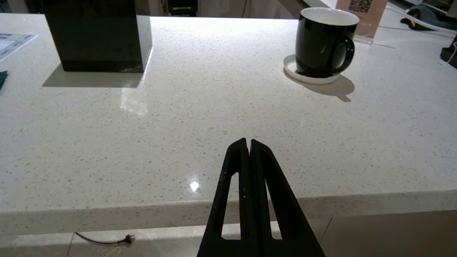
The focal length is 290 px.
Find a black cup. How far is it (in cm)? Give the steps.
Location: (327, 25)
Edge pixels: (296, 39), (354, 47)
Apparent size = √((354 − 296)² + (47 − 39)²) = 59 px
True size ≈ 9.0 cm
Distance from the camera = focal length × true size / apparent size = 290 × 9.0 / 59 = 44.2 cm
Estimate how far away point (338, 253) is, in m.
0.932
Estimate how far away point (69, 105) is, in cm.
40.1
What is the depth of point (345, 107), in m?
0.432
